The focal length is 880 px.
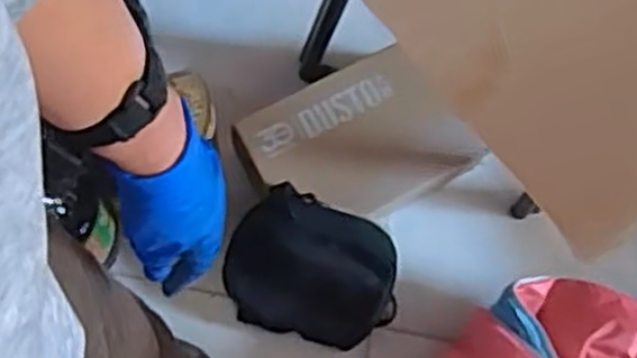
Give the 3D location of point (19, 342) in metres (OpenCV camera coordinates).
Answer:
(-0.070, 0.038, 0.208)

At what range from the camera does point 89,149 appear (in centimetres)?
44.3

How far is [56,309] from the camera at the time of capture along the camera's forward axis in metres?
0.343

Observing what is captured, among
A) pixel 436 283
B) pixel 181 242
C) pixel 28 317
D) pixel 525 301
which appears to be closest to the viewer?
pixel 28 317

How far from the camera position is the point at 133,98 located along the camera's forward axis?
0.422 m

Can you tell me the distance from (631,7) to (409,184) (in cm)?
61.3

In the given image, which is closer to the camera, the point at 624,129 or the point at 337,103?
the point at 624,129

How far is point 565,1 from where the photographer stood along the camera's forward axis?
577mm

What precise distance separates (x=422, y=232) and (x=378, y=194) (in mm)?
156

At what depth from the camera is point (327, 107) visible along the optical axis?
118.2cm

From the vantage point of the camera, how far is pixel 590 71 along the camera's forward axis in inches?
22.48

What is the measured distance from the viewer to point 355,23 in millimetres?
1263

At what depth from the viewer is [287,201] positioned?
3.599 feet

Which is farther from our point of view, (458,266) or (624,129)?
(458,266)

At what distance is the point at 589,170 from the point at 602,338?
558 millimetres

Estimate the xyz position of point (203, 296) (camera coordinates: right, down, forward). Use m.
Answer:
(-0.155, 0.158, 1.200)

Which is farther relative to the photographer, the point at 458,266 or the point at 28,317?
the point at 458,266

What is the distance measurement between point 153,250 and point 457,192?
2.631 feet

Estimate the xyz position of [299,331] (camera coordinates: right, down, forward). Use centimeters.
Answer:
(-2.6, 20.0, 118.5)

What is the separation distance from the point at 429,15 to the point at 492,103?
76 millimetres

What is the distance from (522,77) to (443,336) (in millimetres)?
670

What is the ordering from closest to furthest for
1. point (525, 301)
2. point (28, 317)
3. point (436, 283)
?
point (28, 317) → point (525, 301) → point (436, 283)

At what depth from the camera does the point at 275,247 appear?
1.111m
